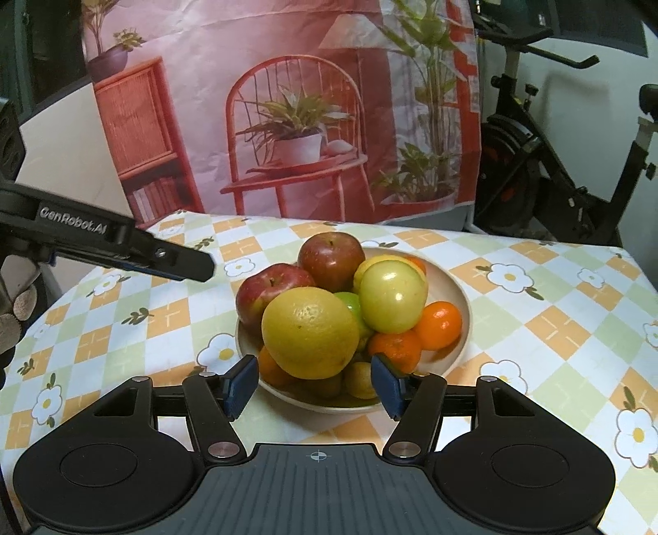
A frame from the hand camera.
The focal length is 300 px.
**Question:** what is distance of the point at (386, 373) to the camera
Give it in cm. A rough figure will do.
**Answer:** The point at (386, 373) has a depth from the camera of 10 cm.

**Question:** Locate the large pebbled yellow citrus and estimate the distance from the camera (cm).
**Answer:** (310, 333), 17 cm

